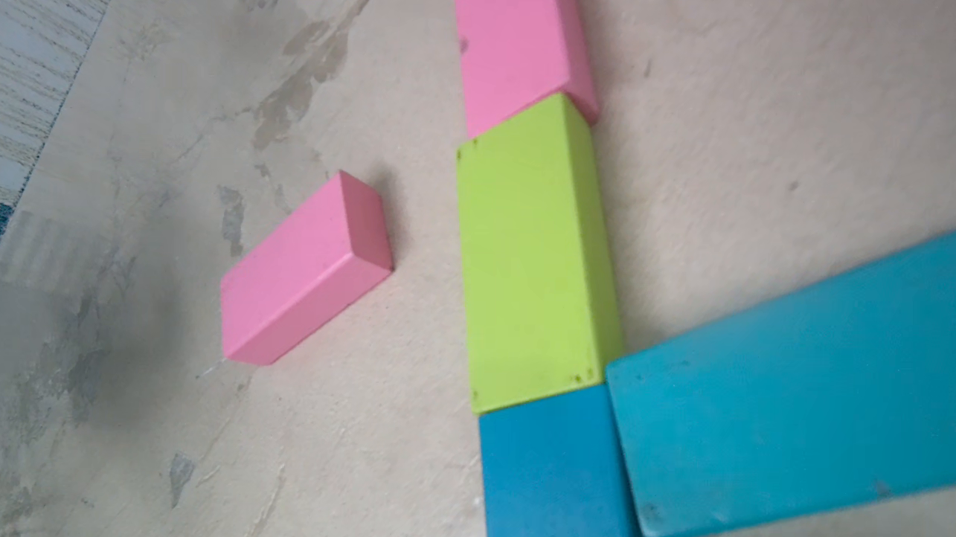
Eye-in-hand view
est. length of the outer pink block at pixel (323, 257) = 2.6 in
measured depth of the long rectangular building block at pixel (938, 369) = 2.6 in
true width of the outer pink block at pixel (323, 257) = 1.3 in
